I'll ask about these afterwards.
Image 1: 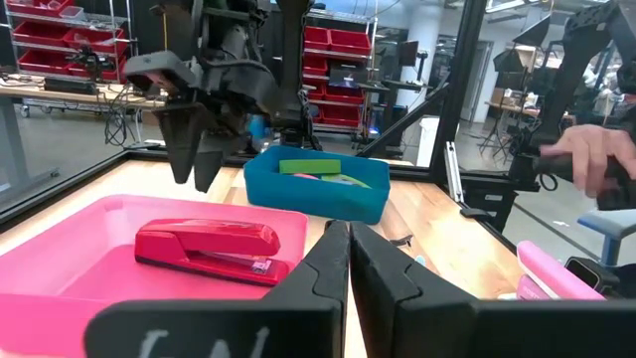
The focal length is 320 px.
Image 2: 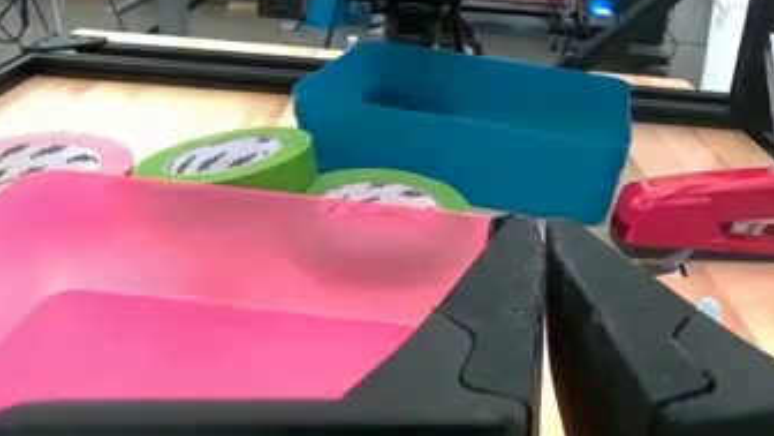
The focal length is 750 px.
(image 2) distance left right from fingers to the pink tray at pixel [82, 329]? left by 21.0 centimeters
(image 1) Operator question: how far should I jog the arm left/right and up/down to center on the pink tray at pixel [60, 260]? left by 27.6 centimeters, then down by 13.0 centimeters
